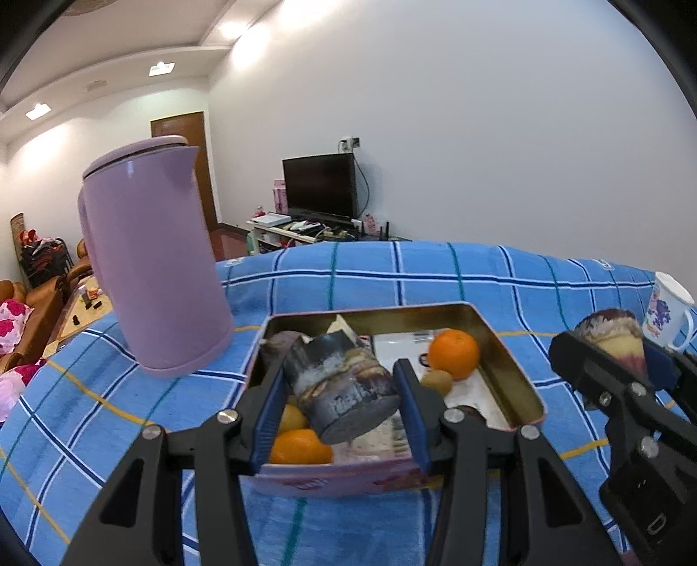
Question: Can you tell if the surface at (448, 366) is closer to the camera than the surface at (496, 241)?
1. Yes 2. No
Answer: 1. Yes

Question: Give the 3D distance separating the surface at (150, 121) and the surface at (496, 241).
1. 446.3 cm 2. 719.8 cm
Answer: 1. 446.3 cm

Question: Need depth of the surface at (150, 121) from the camera.
1. 440.1 cm 2. 139.8 cm 3. 248.0 cm
Answer: 3. 248.0 cm

Question: Can you measure the surface at (214, 126) to the surface at (266, 356)?
1. 908.9 cm 2. 427.5 cm
Answer: 2. 427.5 cm

Question: The surface at (266, 356) and the surface at (386, 351): which of them is farther from the lens?
1. the surface at (266, 356) 2. the surface at (386, 351)
Answer: 2. the surface at (386, 351)

Question: What's the camera's distance to the surface at (214, 126)?
1. 304.2 cm 2. 169.9 cm
Answer: 1. 304.2 cm

Question: What's the camera's distance to the surface at (398, 460)?
1. 11.5 cm 2. 7.5 cm
Answer: 1. 11.5 cm

